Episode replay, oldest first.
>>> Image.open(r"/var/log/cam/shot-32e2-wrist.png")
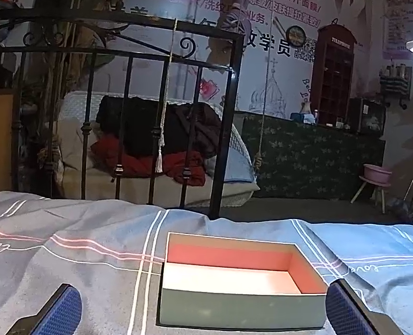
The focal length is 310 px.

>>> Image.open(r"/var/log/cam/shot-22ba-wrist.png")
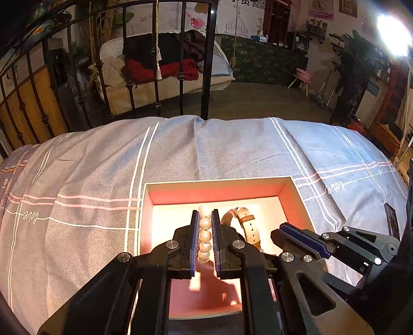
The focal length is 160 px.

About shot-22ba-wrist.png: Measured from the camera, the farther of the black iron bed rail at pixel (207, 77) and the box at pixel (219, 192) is the black iron bed rail.
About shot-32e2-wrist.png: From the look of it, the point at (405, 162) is 9.3 ft from the camera.
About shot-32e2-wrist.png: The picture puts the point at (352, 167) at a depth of 9.7 ft.
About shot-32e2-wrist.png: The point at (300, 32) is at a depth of 9.8 ft.
